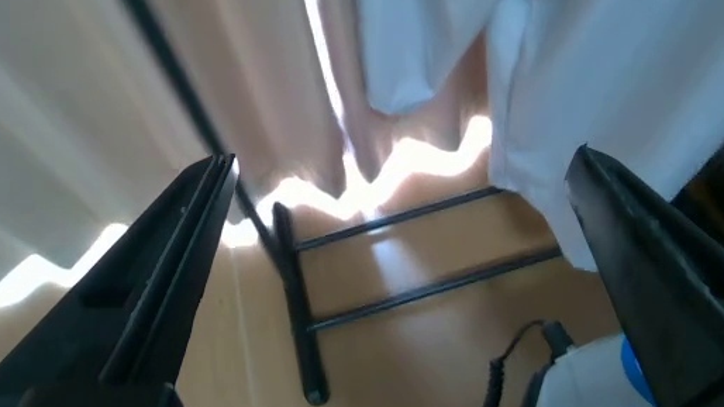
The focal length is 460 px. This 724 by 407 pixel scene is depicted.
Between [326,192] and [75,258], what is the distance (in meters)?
0.477

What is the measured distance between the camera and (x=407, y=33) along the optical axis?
612 mm

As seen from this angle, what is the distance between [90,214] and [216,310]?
0.269 meters

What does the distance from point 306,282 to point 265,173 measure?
214 millimetres

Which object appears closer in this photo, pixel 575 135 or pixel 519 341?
pixel 575 135

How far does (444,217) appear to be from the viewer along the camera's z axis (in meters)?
0.898

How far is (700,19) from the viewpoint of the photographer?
33.8cm

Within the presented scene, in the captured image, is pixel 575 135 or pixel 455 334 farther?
pixel 455 334

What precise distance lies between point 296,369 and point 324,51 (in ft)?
1.715

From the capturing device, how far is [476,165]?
95.3 cm

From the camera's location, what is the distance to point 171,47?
406 millimetres

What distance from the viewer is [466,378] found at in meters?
0.760

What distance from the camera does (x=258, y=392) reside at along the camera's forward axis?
2.552 ft

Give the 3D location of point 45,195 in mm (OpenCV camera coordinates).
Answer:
(-483, -13, 697)

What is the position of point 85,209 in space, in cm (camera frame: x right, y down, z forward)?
(-45.0, 0.9, 74.4)

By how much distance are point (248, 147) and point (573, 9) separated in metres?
0.526

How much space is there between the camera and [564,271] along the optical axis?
2.720 ft

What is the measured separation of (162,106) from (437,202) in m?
0.534

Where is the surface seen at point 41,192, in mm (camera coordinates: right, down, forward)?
(-486, -17, 692)

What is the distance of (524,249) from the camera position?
2.799 feet
